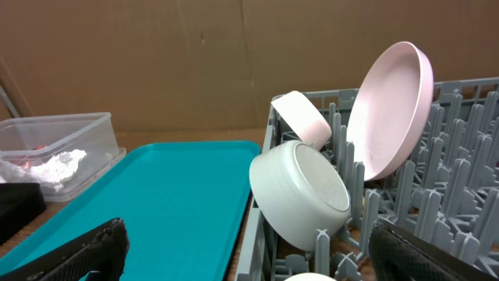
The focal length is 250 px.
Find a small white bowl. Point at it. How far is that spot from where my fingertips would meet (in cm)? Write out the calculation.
Where the fingertips would meet: pixel (246, 232), depth ≈ 9.5 cm
Small white bowl: pixel (300, 193), depth ≈ 22.2 cm
Ahead = object depth − fingertip depth = 22.2 − 9.5 = 12.7 cm
Right of the fingertips ≈ 4.7 cm
Down from the fingertips ≈ 1.3 cm
Total distance = √(ahead² + right² + down²) = √(12.7² + 4.7² + 1.3²) = 13.6 cm
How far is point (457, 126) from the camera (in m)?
0.35
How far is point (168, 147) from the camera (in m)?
0.59
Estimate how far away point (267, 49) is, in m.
0.56
